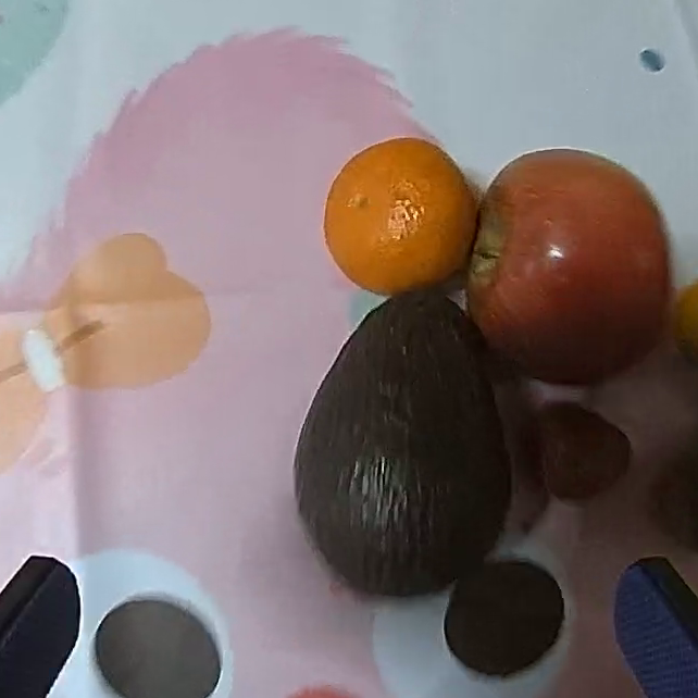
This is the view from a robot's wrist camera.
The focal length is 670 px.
To give the avocado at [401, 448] more sideways clearance from the red apple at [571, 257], which way should the avocado be slid in the image, right or left? Answer: left
To grab the red apple from the side while staying clear of the avocado, approach from its left or right side, camera's view? Answer: right
If you swept your eyes down from the top edge of the picture, which of the avocado or the red apple would you come to first? Answer: the red apple
